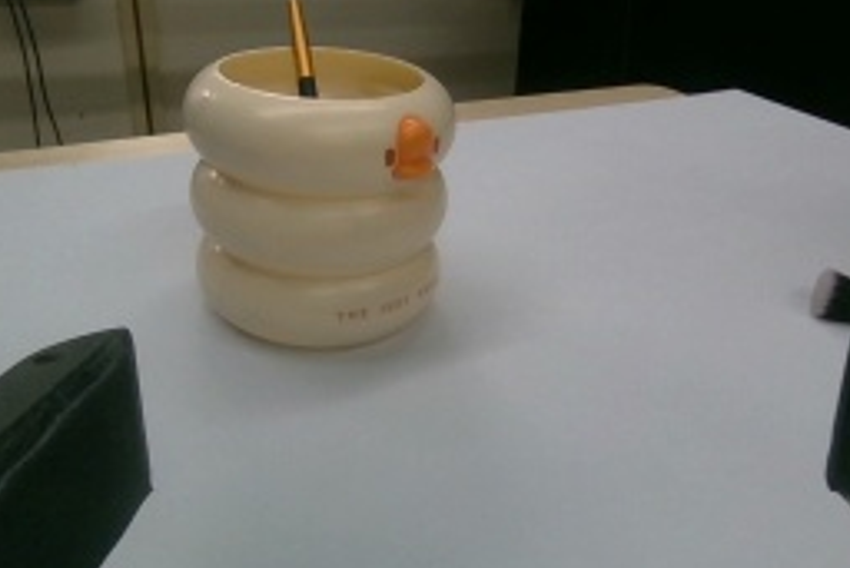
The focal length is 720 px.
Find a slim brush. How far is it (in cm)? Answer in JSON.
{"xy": [848, 300], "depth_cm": 33.3}
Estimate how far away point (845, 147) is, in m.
0.573
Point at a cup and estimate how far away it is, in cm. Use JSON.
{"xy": [320, 181], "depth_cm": 24.6}
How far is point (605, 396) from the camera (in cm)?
27.6
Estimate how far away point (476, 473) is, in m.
0.237
